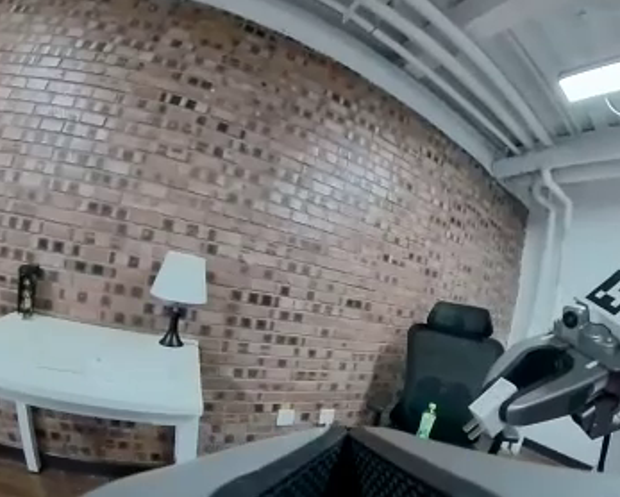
In this picture, how far from the camera is point <467, 356>?
1111 mm
What is the distance between the camera and the small lamp at <177, 283>?
911 mm
Which is the far one, point <124, 202> or point <460, 219>?
point <460, 219>
Estimate depth: point <201, 222>.
1133 mm
Ranking point <193, 310> and point <320, 340> by distance from the camera, which comes out farther?
point <320, 340>
What depth would a depth sensor at the camera report for point <245, 229>?
1207 mm
distance from point <320, 340> to the small lamp at <177, 283>?
750 mm
Based on this photo, what's the distance between point <467, 356> and point <124, 202>?
1687 mm
